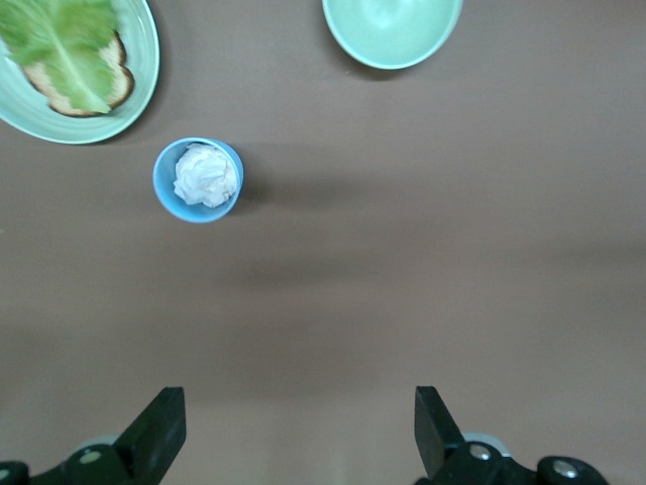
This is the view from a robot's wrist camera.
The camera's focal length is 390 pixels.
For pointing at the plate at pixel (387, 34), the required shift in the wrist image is up.
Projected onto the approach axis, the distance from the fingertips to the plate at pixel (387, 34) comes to 10.9 inches.
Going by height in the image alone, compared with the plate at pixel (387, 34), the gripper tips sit lower.
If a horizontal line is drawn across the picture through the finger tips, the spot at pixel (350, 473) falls below it.
